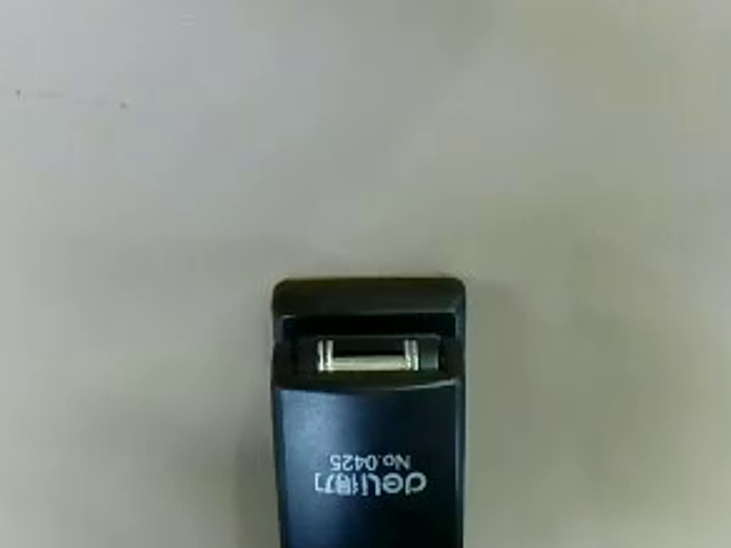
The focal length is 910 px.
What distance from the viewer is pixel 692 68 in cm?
13.9

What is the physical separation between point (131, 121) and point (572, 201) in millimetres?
74

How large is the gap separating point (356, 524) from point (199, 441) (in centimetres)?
5.1

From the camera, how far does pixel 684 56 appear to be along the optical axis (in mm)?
139

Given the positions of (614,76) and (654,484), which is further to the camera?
(654,484)

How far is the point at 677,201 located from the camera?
149 millimetres

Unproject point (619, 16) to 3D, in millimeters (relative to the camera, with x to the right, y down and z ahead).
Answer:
(40, -41, 136)

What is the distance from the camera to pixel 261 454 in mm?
172

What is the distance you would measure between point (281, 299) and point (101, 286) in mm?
34

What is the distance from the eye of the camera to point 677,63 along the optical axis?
13.9cm

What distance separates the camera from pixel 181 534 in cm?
18.0

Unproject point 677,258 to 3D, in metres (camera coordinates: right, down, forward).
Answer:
(0.055, -0.003, 0.153)

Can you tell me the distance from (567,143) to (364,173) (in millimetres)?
34

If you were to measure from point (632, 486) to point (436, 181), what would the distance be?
0.251 feet

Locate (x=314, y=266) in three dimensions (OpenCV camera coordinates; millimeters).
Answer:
(-9, -1, 155)

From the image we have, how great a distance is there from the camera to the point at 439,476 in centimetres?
12.9

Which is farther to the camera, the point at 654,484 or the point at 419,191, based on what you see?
the point at 654,484

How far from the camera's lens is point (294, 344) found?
141 mm

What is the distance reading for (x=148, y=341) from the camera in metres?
0.161

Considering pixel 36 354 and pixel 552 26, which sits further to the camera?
pixel 36 354

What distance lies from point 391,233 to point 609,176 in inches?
1.49
